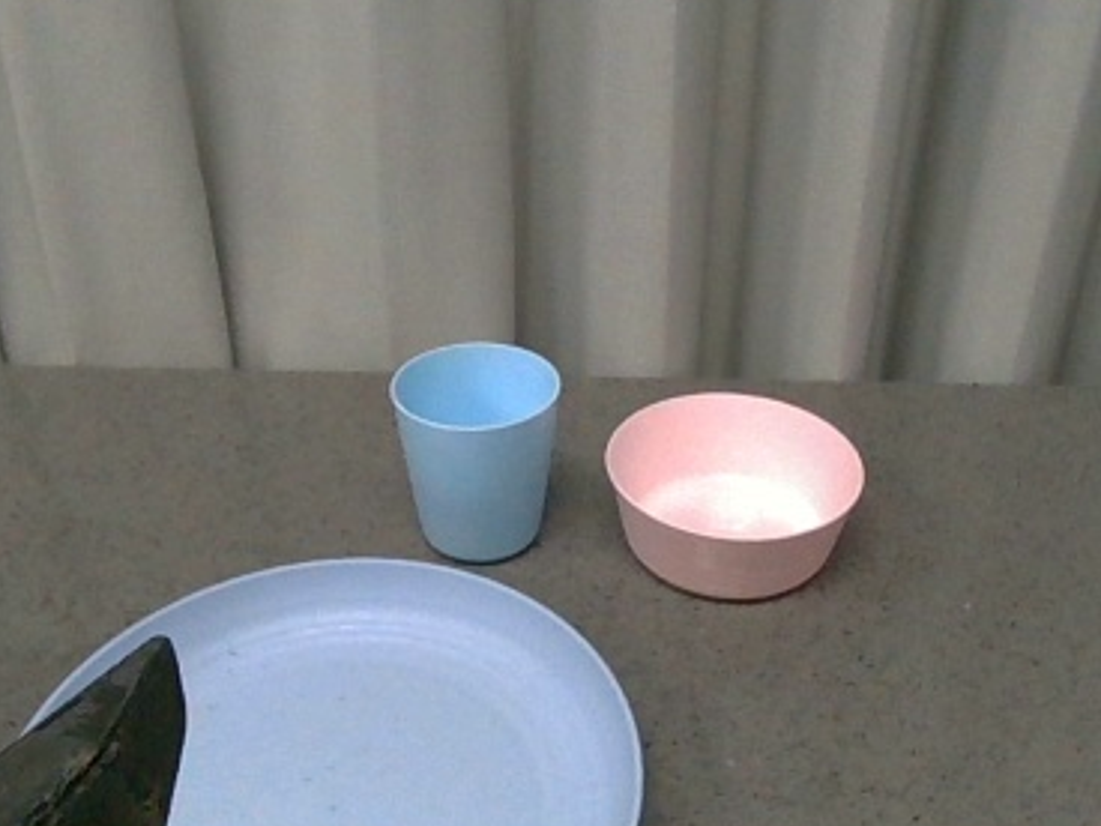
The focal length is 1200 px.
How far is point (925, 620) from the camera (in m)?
0.53
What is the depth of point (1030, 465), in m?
0.64
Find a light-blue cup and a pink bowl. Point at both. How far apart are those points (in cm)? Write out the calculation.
Light-blue cup: pixel (474, 402), depth ≈ 57.8 cm
Pink bowl: pixel (740, 489), depth ≈ 60.3 cm
Gap across the image ≈ 14.0 cm
Depth gap = 60.3 − 57.8 = 2.5 cm
Straight-line distance = √(gap across the image² + depth gap²) = √(14.0² + 2.5²) = 14.2 cm
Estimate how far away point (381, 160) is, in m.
0.65
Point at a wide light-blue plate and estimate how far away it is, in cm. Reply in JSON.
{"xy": [408, 803], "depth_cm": 43.0}
